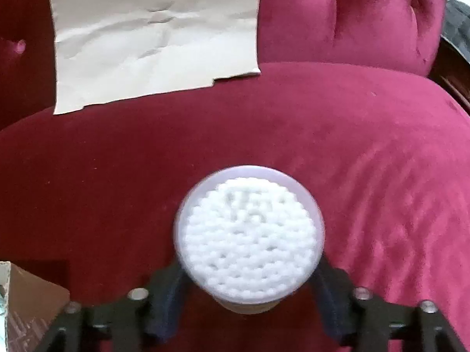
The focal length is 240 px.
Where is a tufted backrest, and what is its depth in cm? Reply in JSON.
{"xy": [318, 10], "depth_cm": 26.9}
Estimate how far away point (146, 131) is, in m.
0.223
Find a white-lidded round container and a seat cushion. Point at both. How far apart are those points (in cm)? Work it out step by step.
White-lidded round container: at (250, 228), depth ≈ 8.8 cm
Seat cushion: at (77, 197), depth ≈ 17.9 cm
Offset in the image plane ≈ 16.1 cm
Depth offset = 17.9 − 8.8 = 9.1 cm
Distance = √(offset in the image plane² + depth offset²) = √(16.1² + 9.1²) = 18.5 cm
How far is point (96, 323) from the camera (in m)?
0.062
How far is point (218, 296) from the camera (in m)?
0.079
